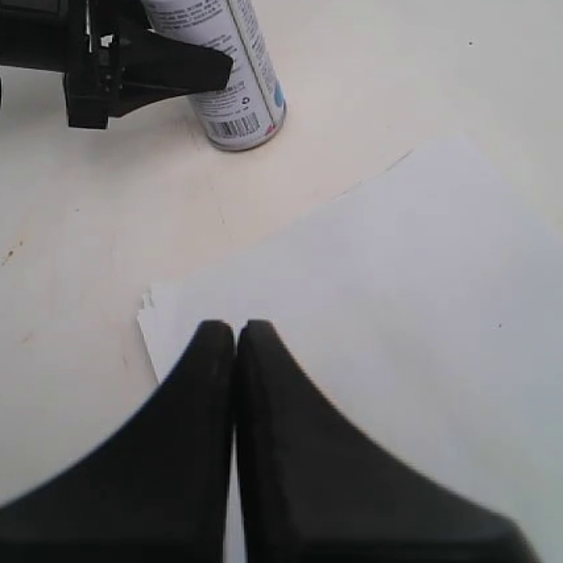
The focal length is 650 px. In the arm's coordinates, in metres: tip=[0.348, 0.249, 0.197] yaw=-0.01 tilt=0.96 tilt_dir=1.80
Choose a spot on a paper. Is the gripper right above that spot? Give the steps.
Paper: at (430, 305)
Where the gripper would land: (371, 537)
Gap right in the image: about 0.043 m
Gap up in the image: about 0.108 m
Image right, in the arm's axes = (cos(yaw), sin(yaw)) = (cos(-0.01), sin(-0.01)) = (1.000, -0.010)
Image up, in the arm's axes = (-sin(yaw), cos(yaw)) = (0.010, 1.000)
Move = gap right * image right + gap up * image up = 0.043 * (1.000, -0.010) + 0.108 * (0.010, 1.000) = (0.044, 0.108) m
Goal = tip + move = (0.348, 0.249) + (0.044, 0.108) = (0.392, 0.357) m
Length of the move = sqrt(0.044^2 + 0.108^2) = 0.117 m
Lined up (within 0.02 m)? 0.117 >= 0.02, so no
